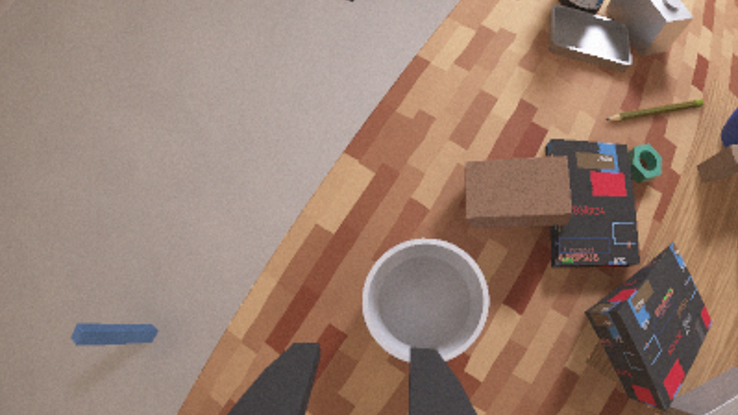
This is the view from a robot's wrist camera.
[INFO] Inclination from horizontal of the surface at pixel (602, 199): 0°
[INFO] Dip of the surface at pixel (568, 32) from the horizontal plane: 1°
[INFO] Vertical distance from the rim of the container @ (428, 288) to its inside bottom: 6.0 cm
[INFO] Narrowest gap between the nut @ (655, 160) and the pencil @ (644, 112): 3.3 cm
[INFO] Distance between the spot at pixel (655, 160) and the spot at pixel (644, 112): 5.7 cm
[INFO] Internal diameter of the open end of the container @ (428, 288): 7.6 cm
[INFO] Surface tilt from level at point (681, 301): 27°
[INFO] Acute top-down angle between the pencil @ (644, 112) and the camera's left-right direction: 12°
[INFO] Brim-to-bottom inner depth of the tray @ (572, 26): 1.2 cm
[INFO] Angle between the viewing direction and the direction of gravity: 16°
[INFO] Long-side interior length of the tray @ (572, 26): 8.6 cm
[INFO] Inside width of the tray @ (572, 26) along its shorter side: 5.6 cm
